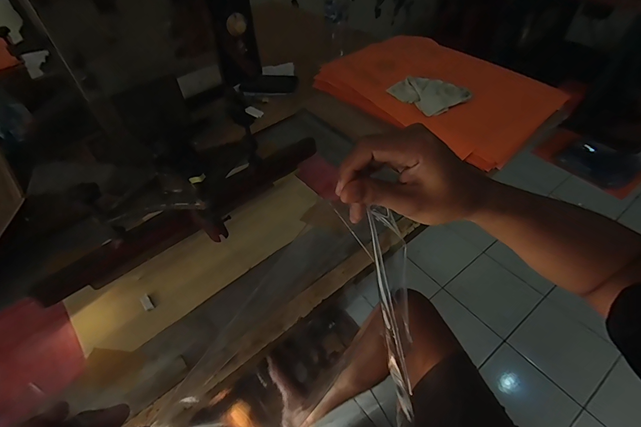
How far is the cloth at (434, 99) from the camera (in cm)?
80.6
